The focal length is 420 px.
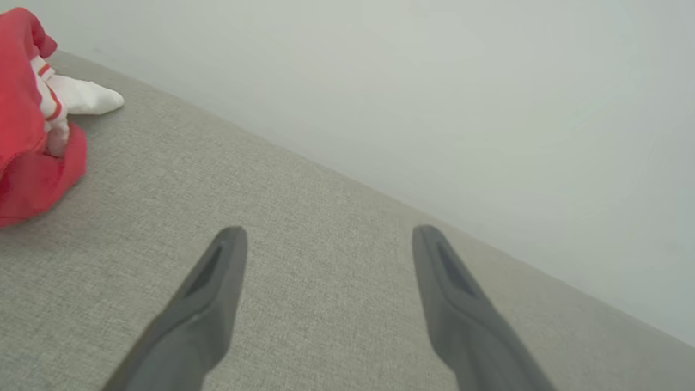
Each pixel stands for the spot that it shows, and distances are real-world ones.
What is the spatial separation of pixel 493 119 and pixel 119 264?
508mm

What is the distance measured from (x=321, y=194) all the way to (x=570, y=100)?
385mm

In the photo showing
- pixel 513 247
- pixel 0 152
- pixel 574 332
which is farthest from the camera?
pixel 513 247

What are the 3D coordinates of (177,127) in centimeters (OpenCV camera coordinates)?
(-16.4, -6.5, 40.2)

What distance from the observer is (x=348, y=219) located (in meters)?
0.391

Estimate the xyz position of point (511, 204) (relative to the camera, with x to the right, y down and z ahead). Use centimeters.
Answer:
(25.3, 1.4, 65.2)

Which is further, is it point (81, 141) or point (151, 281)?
point (81, 141)

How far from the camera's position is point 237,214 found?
0.322 metres

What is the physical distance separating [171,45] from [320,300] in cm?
47.3

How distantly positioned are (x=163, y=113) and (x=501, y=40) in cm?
41.7

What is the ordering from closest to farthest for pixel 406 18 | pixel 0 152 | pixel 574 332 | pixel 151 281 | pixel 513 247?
pixel 0 152
pixel 151 281
pixel 574 332
pixel 406 18
pixel 513 247

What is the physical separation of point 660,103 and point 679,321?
1.384 feet

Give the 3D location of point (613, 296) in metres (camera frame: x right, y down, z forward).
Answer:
(0.457, 0.173, 0.711)

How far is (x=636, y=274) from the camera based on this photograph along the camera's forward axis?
687 mm

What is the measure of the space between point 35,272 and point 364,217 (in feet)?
0.870

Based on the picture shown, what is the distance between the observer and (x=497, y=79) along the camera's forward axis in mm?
566

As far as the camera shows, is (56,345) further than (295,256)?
No

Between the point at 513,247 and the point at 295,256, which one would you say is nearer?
the point at 295,256

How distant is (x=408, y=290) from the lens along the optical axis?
339mm

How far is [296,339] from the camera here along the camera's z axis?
0.253 metres

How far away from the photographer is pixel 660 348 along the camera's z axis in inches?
18.52

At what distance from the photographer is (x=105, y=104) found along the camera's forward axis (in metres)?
0.348

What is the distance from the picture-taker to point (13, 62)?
19.5 cm
